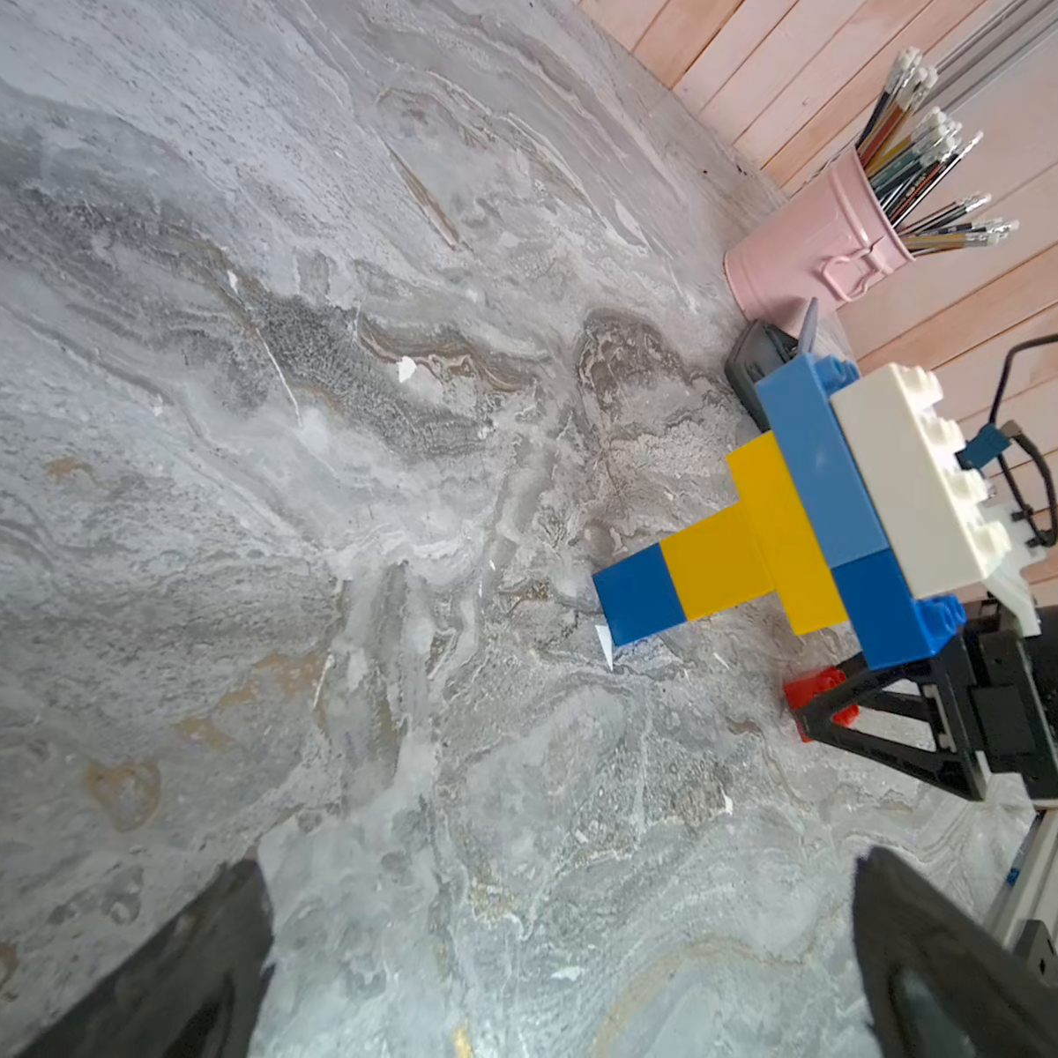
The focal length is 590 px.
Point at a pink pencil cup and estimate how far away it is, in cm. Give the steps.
Location: (827, 244)
Opposite edges: (782, 207), (848, 302)
Apparent span = sqrt((848 - 782)^2 + (302 - 207)^2) = 116 px
Actual span: about 8.4 cm
Depth = focal length * actual span / apparent span = 590 * 8.4 / 116 = 42.7 cm
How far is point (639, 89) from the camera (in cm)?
49.8
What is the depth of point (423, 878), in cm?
16.9
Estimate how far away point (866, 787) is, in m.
0.354
